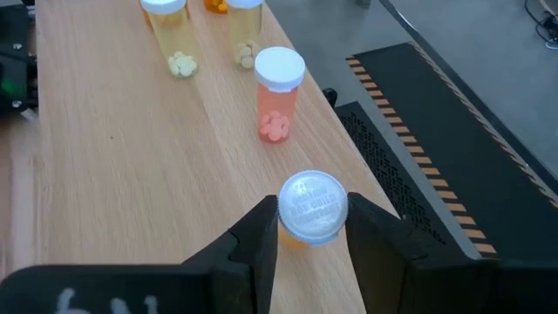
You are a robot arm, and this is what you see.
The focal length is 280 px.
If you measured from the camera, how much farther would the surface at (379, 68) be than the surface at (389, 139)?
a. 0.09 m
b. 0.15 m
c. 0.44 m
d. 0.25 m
d.
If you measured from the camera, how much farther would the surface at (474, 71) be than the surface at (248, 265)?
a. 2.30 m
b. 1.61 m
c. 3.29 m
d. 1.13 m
b.
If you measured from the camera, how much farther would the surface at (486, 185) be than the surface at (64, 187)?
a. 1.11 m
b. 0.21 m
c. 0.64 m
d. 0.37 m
a.
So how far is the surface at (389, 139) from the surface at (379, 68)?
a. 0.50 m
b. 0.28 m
a.
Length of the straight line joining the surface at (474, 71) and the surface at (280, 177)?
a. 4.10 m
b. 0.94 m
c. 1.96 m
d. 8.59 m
c.
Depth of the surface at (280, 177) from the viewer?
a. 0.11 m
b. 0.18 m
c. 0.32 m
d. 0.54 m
b.
